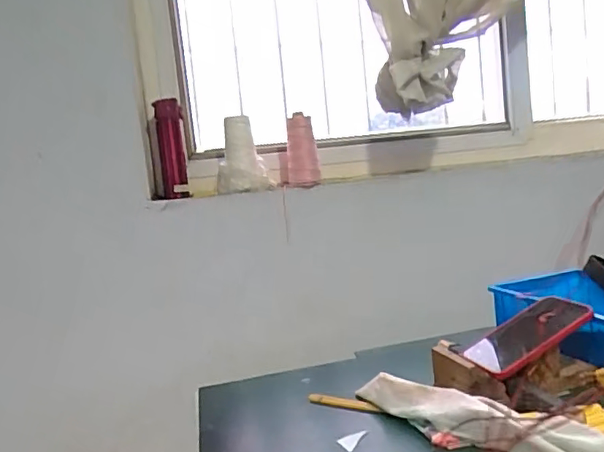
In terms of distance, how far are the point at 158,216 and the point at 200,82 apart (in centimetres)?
35.1

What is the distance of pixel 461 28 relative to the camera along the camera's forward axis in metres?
1.27

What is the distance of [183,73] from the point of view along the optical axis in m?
1.09

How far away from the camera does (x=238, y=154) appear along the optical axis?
1.16m

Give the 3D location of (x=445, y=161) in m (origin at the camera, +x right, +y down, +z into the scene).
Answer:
(0.365, -0.164, 1.330)

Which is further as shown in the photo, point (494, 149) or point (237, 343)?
point (494, 149)

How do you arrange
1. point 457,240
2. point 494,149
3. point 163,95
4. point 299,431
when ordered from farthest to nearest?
1. point 457,240
2. point 494,149
3. point 163,95
4. point 299,431

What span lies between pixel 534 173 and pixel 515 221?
0.547 feet

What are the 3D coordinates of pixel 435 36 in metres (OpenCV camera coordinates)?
(0.289, -0.409, 1.133)

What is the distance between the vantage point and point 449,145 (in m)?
1.32

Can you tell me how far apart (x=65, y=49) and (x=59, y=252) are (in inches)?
19.88

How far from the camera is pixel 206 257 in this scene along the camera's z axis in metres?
1.18

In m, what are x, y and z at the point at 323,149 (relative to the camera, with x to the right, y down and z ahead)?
(0.052, -0.186, 1.274)

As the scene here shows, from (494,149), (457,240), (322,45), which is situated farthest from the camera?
(457,240)

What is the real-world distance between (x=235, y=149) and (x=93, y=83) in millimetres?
356

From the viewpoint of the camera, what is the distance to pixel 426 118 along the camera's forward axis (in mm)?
1317

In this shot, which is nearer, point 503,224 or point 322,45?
point 322,45

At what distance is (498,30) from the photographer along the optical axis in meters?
1.38

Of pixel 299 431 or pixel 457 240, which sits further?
pixel 457 240

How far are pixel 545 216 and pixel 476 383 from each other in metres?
0.97

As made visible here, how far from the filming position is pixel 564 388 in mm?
657

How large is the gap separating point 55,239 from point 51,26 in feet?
1.68

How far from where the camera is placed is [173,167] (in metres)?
1.12
